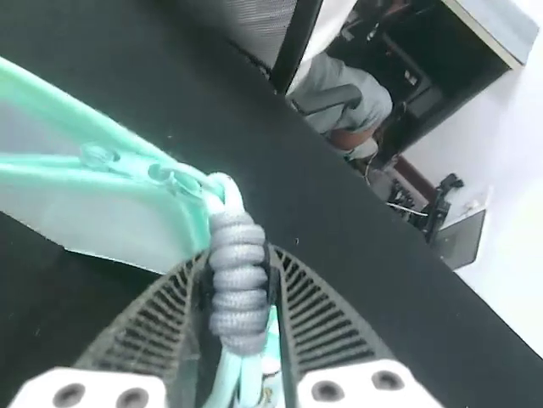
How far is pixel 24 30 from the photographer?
395 millimetres

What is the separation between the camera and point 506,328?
512 millimetres

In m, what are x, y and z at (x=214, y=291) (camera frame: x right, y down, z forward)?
(-0.016, 0.028, 0.116)

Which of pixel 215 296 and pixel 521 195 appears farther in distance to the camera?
pixel 521 195

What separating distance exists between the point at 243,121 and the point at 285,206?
12.0cm

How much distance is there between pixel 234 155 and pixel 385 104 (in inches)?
32.14

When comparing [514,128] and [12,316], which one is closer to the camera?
[12,316]

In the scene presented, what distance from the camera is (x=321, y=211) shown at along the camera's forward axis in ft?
1.520

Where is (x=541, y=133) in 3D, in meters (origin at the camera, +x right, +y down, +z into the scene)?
(1.031, -0.245, 1.447)

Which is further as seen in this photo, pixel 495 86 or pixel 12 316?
pixel 495 86

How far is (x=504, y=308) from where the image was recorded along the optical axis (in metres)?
1.011

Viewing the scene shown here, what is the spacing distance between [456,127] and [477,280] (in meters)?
0.772

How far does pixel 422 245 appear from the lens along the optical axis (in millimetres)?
518

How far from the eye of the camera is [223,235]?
113mm

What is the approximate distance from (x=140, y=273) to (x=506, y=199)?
1.479 metres

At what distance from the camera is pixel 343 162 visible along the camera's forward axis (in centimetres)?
52.7

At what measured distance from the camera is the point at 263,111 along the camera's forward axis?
0.503 m
